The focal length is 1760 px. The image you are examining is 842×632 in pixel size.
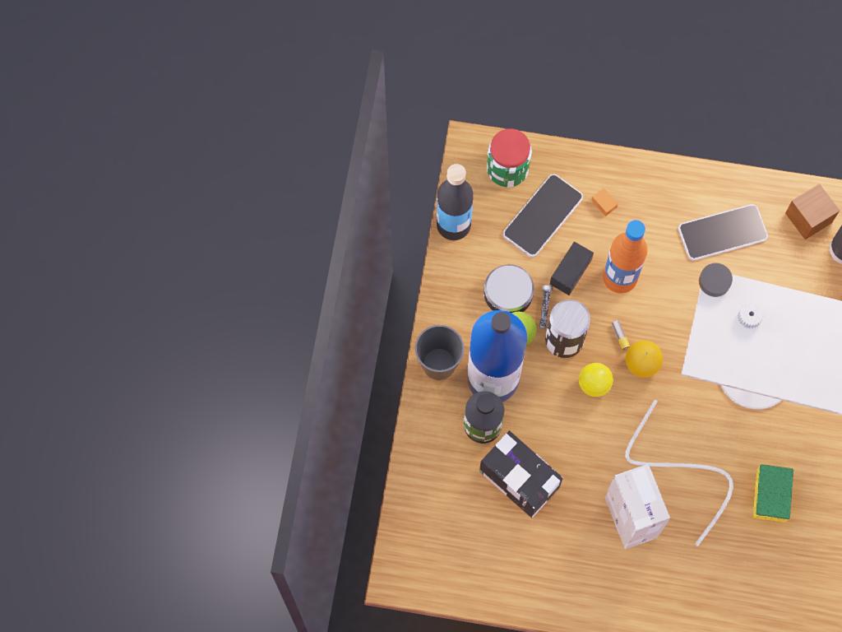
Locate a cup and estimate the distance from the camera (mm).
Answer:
(439, 350), 2988 mm

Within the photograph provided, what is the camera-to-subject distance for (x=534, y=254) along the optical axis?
303.8 centimetres

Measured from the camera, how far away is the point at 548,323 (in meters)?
2.911

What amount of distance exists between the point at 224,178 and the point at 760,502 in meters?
1.657

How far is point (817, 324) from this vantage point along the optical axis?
2.816 meters

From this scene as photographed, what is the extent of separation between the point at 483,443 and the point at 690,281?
460 mm

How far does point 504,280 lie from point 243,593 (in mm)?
1118

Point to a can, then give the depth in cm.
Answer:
[509,289], 299.0 cm

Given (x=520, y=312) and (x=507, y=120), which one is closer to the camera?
(x=520, y=312)

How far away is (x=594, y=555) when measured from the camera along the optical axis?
288.3cm

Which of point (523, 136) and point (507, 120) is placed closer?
point (523, 136)

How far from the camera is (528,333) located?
2.951 meters

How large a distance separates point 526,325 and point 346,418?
1.789 ft

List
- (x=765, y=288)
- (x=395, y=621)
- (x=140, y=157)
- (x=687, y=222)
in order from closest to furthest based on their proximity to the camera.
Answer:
(x=765, y=288) → (x=687, y=222) → (x=395, y=621) → (x=140, y=157)

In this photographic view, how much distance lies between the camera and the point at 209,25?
163.89 inches

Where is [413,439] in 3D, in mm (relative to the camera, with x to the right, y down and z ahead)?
(-13, 207, 2944)

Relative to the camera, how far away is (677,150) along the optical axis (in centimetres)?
406.3

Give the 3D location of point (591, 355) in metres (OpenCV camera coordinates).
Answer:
(0.290, 0.066, 2.990)

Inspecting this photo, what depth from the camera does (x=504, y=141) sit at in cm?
300.8
